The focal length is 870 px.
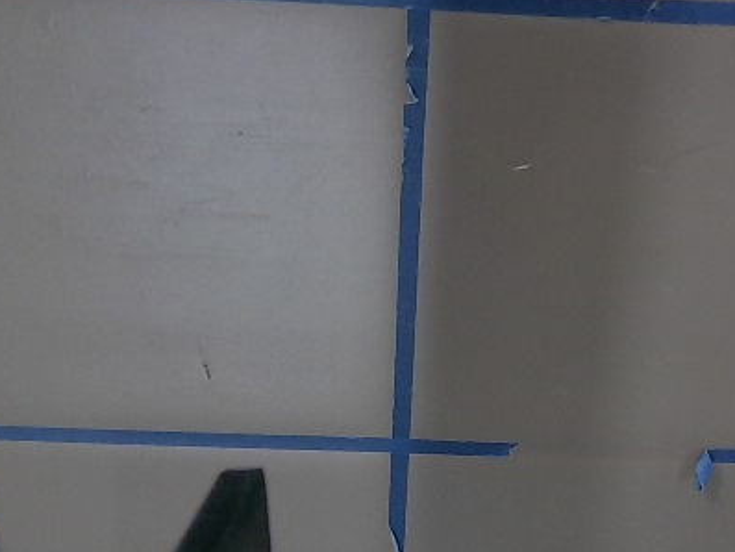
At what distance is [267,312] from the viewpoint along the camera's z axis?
1.445 ft

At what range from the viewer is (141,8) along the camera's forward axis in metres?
0.38

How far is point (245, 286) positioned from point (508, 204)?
135 millimetres

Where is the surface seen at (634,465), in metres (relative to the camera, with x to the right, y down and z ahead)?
(0.148, 0.106, 0.469)

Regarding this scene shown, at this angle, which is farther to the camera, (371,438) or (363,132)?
(371,438)

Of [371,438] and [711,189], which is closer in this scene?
[711,189]

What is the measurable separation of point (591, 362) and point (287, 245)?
0.544 ft

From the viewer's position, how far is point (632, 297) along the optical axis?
16.59 inches

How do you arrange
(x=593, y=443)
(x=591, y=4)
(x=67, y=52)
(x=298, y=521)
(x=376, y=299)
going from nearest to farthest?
(x=591, y=4) < (x=67, y=52) < (x=376, y=299) < (x=593, y=443) < (x=298, y=521)

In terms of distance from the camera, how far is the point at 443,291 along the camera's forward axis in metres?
0.43

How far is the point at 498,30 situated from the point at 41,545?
388 millimetres

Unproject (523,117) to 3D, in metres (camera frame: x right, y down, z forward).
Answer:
(0.070, -0.071, 0.385)

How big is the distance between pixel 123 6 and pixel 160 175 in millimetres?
75

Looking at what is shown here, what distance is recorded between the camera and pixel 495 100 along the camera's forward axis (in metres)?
0.38

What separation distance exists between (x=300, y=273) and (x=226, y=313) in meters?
0.04

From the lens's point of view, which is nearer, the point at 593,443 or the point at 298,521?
the point at 593,443

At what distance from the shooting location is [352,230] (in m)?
0.42

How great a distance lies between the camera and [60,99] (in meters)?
0.40

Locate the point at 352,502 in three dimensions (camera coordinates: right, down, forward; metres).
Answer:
(-0.008, 0.128, 0.493)

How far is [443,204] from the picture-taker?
407mm

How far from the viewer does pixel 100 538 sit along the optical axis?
1.694ft

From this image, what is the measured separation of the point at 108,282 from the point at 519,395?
215 millimetres

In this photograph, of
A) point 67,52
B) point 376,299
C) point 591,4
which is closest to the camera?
point 591,4
